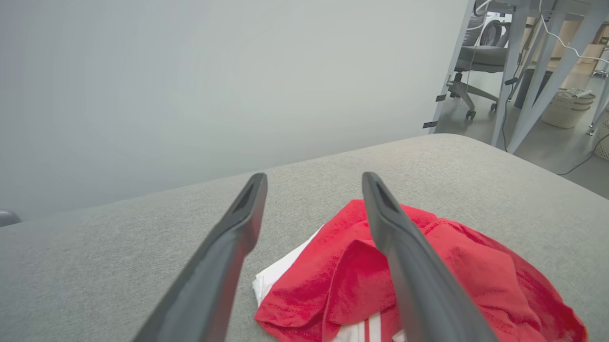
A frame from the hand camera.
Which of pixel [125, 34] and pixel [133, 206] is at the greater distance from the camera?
pixel [125, 34]
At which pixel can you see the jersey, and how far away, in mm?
[484, 275], 162 mm
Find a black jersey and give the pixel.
not in view
